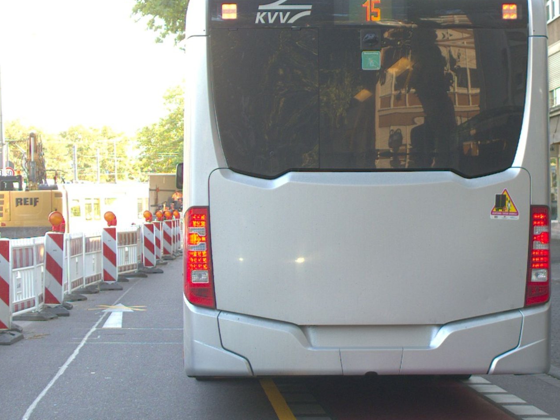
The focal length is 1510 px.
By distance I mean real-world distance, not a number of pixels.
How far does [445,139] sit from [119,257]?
19.3m

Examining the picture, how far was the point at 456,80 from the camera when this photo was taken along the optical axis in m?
9.88

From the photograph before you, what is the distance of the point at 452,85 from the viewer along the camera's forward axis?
32.5 feet

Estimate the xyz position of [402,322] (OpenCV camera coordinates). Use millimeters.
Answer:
(804, 731, 9883)

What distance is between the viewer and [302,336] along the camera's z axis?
9.88m

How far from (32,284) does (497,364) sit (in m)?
10.9

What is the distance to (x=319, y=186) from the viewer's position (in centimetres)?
985

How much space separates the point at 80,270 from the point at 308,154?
15.6 meters

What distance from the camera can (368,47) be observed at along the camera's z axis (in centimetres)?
984

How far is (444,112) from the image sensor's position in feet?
32.5

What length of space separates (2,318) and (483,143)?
878 centimetres

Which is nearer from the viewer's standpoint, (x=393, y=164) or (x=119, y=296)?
(x=393, y=164)

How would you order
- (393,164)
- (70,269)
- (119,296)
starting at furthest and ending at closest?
(119,296)
(70,269)
(393,164)

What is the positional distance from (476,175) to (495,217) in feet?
1.05

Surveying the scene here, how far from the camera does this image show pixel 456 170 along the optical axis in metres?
9.95

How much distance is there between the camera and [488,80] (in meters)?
9.91

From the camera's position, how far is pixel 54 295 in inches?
838

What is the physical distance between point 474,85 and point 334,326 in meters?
1.81

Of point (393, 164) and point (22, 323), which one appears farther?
point (22, 323)

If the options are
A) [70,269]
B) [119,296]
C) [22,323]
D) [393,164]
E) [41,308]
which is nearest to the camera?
[393,164]

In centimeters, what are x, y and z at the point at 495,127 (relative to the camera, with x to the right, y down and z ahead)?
(141, -54, 991)

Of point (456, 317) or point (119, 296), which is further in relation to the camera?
point (119, 296)

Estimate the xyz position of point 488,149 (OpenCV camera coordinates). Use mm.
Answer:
(1359, -392, 9879)
